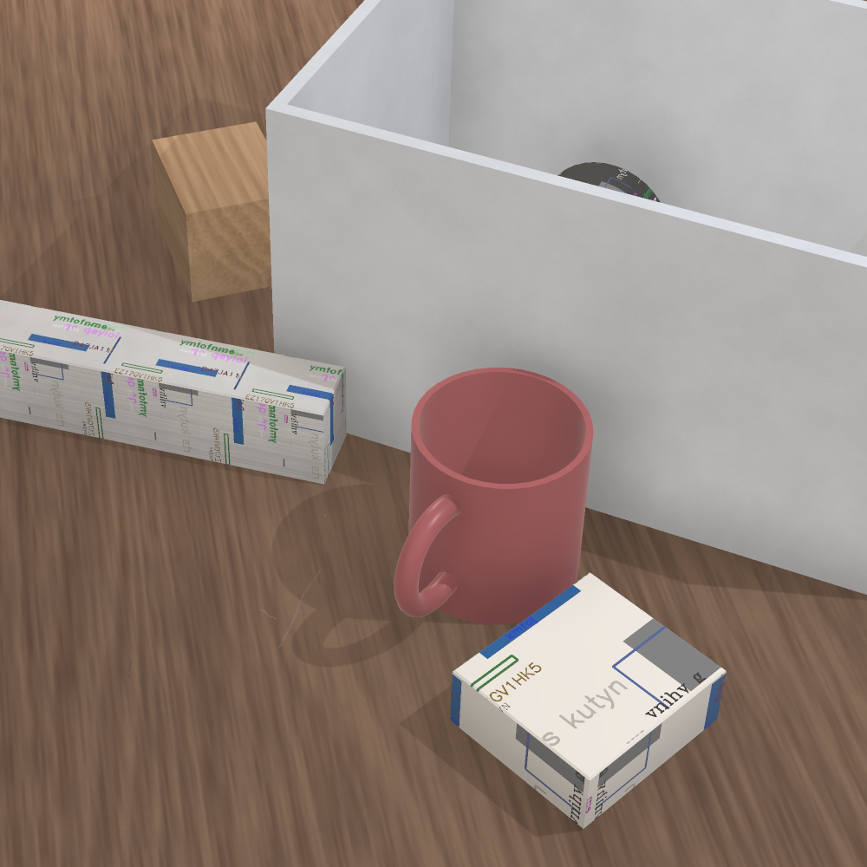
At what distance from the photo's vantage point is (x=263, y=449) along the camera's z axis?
0.907m

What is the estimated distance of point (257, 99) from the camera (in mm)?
1152

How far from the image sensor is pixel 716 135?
0.985 m

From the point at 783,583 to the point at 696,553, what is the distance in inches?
1.59

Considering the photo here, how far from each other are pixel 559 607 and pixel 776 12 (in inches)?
12.28

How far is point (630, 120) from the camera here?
100.0 cm

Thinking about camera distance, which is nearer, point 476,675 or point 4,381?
point 476,675

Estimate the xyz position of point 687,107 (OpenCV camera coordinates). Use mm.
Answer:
(126, -161, 982)

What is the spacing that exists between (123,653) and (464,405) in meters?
0.179

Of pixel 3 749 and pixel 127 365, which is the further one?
pixel 127 365

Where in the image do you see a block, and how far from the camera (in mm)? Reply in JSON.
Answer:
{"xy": [216, 208], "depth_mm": 977}

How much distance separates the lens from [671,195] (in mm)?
1019

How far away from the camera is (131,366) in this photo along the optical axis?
0.904m

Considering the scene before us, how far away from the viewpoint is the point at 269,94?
3.793 feet

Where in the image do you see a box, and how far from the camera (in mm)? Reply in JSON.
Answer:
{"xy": [586, 698], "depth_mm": 780}

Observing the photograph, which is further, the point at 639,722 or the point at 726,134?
the point at 726,134

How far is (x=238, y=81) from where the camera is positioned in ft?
3.825

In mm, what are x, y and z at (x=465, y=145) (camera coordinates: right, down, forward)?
(17, -153, 1052)

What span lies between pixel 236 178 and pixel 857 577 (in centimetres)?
36.7
